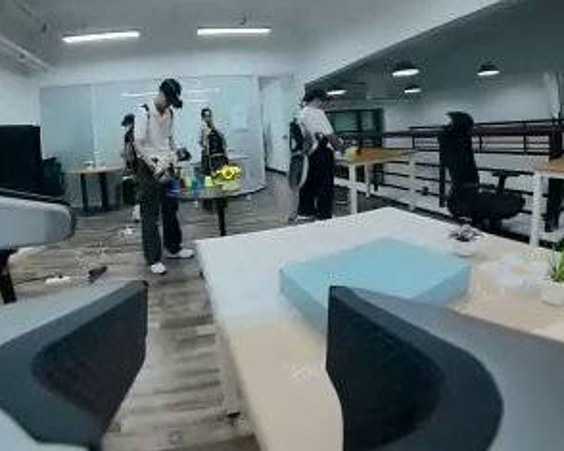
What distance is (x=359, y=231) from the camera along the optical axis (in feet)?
3.284

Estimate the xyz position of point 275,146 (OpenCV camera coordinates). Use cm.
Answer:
(-12.2, -168.6, 614.3)

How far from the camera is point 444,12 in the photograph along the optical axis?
7.734 ft

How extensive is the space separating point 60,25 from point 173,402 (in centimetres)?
599.9

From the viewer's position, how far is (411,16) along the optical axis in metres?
2.737

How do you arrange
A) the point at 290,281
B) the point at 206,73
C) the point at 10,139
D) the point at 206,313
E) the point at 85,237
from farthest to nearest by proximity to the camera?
the point at 206,73 → the point at 85,237 → the point at 206,313 → the point at 10,139 → the point at 290,281

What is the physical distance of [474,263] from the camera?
2.244 feet

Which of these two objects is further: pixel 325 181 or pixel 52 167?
pixel 52 167

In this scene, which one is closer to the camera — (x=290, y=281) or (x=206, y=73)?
(x=290, y=281)

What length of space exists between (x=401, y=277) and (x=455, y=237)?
0.277 meters

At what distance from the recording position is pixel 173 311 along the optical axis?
1.852 meters

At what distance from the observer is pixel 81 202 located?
4389 millimetres

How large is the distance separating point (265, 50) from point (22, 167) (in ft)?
17.331

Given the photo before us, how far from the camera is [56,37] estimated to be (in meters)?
3.515

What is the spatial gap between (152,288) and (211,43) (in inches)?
183.23

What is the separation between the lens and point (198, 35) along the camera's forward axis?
14.646ft

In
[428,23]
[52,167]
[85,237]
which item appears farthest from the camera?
[52,167]

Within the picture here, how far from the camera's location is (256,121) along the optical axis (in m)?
5.448

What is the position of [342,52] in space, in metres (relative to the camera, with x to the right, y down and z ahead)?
(1.082, -2.748, 4.190)

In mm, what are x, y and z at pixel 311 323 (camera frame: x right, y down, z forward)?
(53, 172, 526)

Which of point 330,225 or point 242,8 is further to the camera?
point 242,8

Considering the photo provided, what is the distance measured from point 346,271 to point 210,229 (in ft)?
9.951

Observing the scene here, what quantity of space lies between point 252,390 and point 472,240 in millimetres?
629
